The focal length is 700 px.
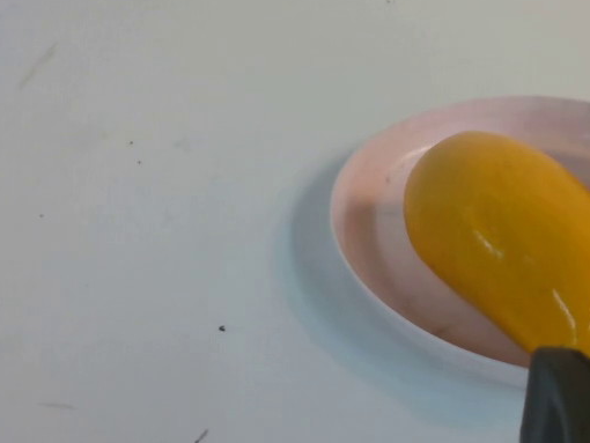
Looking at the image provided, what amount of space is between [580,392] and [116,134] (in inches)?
14.08

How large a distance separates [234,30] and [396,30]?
0.115m

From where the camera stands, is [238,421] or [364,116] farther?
[364,116]

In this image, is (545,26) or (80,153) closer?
(80,153)

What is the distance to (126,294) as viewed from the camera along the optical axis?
0.310m

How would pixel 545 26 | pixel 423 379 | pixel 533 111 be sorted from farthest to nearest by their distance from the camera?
pixel 545 26 > pixel 533 111 > pixel 423 379

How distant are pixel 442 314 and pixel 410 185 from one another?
55 mm

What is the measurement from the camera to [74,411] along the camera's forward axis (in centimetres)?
26.5

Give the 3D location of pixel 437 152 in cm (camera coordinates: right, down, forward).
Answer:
(5.8, -2.8, 28.5)

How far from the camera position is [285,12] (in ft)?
1.719

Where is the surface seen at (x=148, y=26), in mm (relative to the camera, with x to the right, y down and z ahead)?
(-107, -143, 524)

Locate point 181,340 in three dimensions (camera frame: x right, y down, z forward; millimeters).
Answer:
(-47, 49, 287)

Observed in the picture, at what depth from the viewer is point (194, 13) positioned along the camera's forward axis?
53.4 cm

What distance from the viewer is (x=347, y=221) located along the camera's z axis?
0.325 meters

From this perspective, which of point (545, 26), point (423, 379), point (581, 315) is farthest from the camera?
point (545, 26)

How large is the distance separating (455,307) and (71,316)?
6.43 inches

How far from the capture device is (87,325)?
29.8cm

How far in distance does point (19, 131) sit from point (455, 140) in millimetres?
268

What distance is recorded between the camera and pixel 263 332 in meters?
0.286

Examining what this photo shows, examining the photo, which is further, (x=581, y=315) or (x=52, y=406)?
(x=52, y=406)

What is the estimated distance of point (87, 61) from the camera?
48.8 cm

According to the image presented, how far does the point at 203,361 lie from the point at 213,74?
0.237 m

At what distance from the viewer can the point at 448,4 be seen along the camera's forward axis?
51.1cm
